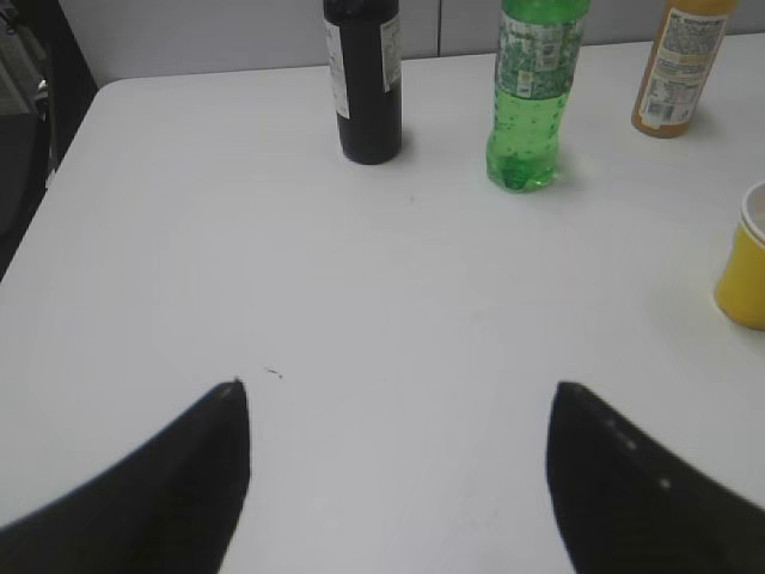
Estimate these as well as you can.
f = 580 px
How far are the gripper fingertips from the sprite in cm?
35.6
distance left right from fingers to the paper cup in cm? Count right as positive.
21.4
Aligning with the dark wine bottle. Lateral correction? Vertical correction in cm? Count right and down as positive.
(-2.2, -5.2)
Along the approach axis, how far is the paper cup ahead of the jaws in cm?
23.8
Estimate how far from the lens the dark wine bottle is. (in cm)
46.5
